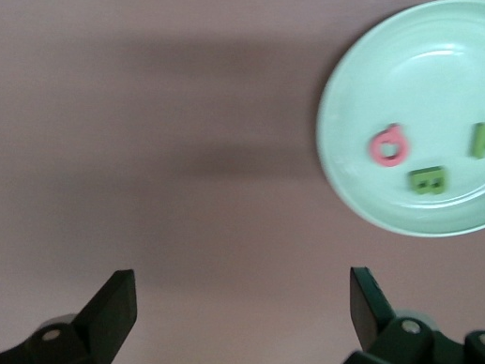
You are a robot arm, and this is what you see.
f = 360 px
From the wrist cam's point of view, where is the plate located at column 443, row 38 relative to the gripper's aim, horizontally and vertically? 151 millimeters right, 126 millimeters up
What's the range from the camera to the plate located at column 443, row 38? roughly 284 millimeters
